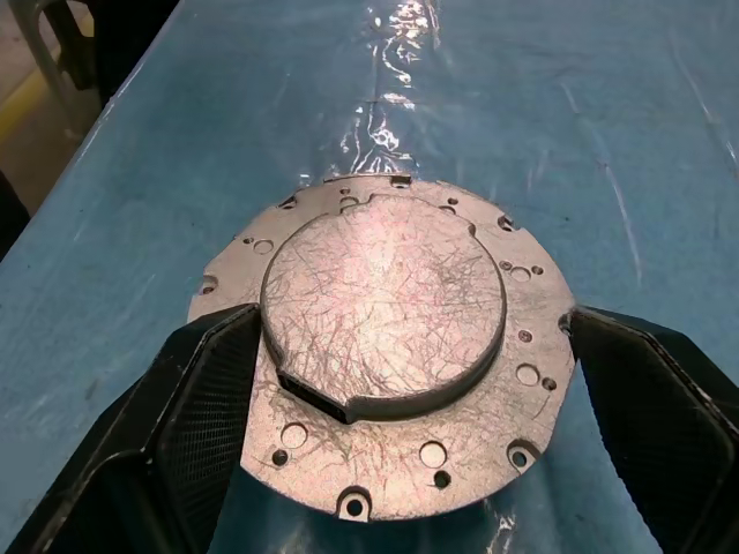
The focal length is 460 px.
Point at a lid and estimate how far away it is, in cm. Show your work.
Location: (386, 335)
Endpoints: (251, 393), (565, 284)
Span in pixels = sqrt((565 - 251)^2 + (393 - 284)^2) = 332 px
Real span: about 7.8 cm
Distance from the camera = focal length * real span / span in pixels = 460 * 7.8 / 332 = 10.8 cm
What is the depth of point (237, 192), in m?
0.194
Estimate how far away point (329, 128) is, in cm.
22.4
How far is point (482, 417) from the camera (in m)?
0.093
